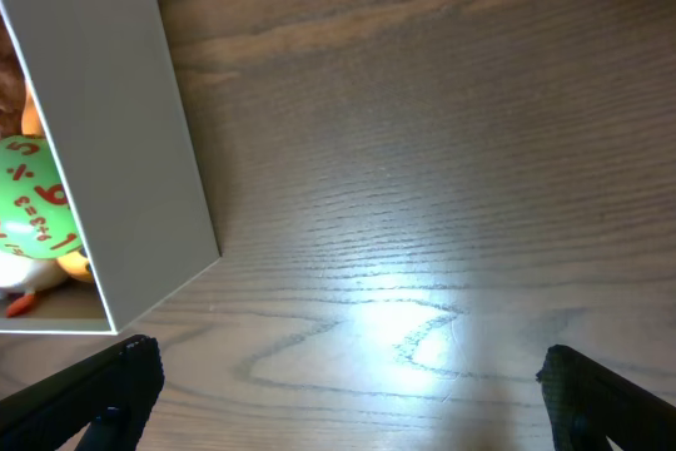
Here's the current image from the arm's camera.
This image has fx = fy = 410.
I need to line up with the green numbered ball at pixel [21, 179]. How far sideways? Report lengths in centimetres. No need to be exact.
From here, 16 centimetres to the left.

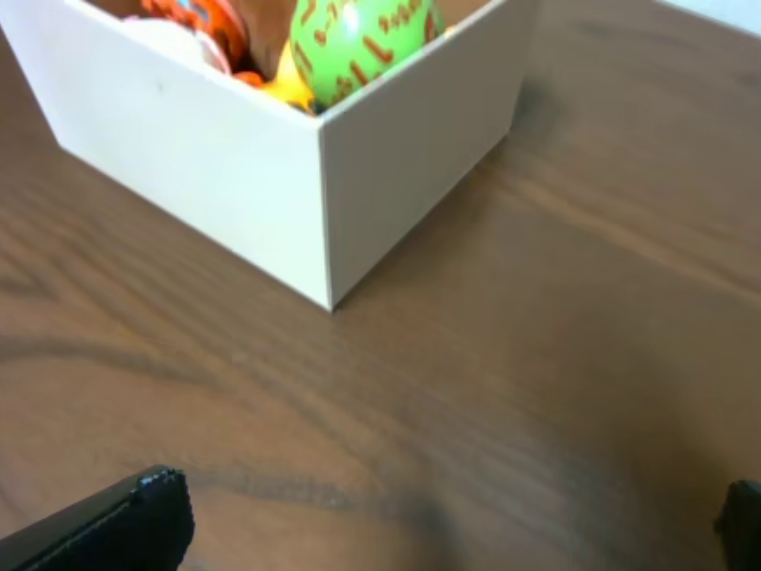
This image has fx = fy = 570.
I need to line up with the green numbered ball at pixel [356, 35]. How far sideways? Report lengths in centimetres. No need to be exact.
From here, 4 centimetres to the left.

